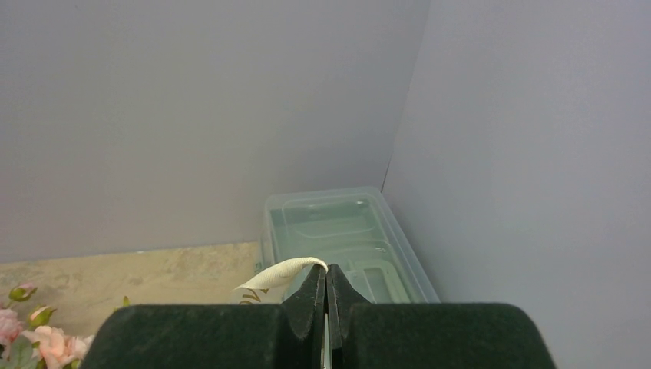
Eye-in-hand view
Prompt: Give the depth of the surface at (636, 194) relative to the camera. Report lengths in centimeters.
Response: That's 21.9 cm.

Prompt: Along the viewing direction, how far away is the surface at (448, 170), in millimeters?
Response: 433 mm.

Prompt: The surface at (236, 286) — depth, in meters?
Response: 0.626 m.

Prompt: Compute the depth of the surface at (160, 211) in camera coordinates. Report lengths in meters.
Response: About 0.605 m from the camera.

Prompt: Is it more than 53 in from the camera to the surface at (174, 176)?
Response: nope

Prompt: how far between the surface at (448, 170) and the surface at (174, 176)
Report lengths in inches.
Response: Just about 17.3 in.

